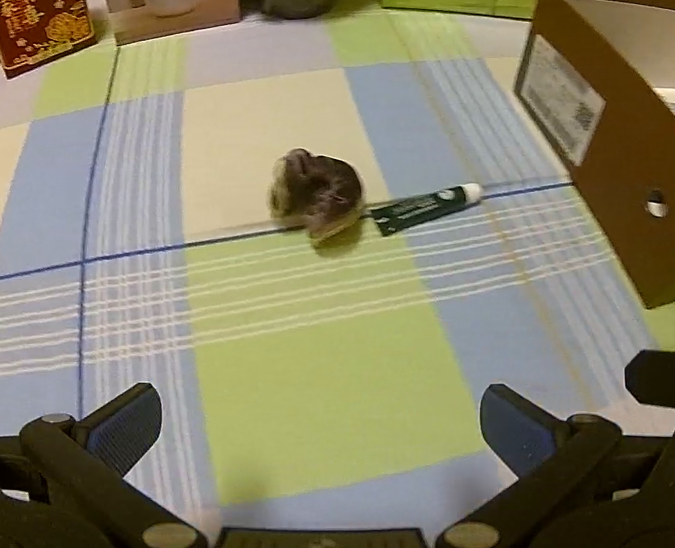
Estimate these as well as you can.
How far back from the lens is the spot at pixel (550, 302), in cm?
That's 32.0 centimetres.
Guess how far the spot at pixel (402, 413) is from the lens. In cm, please.
About 27.5 centimetres.
what is distance of the spot at pixel (125, 514) to the camera
In cm, please.
It's about 6.4 centimetres away.
In this image, which is closer: the spot at pixel (113, 206) or the spot at pixel (102, 59)?
That's the spot at pixel (113, 206).
Find the distance between the spot at pixel (642, 142) and the camera. In cm, please.
It's roughly 29.3 centimetres from the lens.
What distance is the spot at pixel (373, 428) from the camera at, in cm?
Around 27.0 centimetres.
